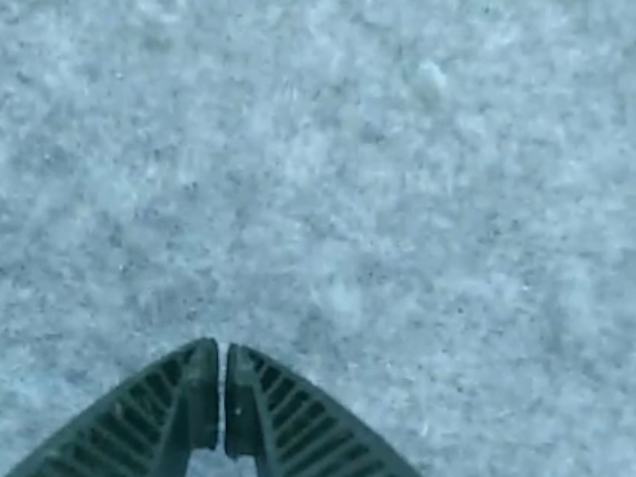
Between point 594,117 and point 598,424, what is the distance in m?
0.06

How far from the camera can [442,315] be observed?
137 mm

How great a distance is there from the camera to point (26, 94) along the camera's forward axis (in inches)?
5.54

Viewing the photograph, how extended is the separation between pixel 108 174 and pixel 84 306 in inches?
1.08

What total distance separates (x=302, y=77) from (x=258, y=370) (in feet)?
0.20

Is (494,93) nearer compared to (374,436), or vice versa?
(374,436)

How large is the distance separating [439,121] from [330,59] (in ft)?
0.09

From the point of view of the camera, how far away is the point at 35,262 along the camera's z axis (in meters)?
0.14

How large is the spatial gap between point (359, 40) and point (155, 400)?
0.09 m

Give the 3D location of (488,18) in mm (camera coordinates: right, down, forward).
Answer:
(36, -46, 147)

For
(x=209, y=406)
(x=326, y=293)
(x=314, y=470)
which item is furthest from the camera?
(x=326, y=293)

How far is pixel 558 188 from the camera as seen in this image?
0.14 m

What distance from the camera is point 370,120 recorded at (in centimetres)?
14.3

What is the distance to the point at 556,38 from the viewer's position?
0.481 feet

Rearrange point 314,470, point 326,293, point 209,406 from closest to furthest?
point 314,470
point 209,406
point 326,293

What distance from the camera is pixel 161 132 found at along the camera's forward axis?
0.461 ft

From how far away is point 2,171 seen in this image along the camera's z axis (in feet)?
0.45

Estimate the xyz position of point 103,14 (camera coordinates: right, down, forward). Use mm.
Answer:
(-46, -48, 144)

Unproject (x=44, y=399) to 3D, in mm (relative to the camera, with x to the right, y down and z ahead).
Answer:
(-54, 32, 132)

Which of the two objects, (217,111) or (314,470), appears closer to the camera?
(314,470)

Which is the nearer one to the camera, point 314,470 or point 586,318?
point 314,470

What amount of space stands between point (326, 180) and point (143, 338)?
0.05 meters

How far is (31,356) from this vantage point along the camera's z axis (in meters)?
0.13
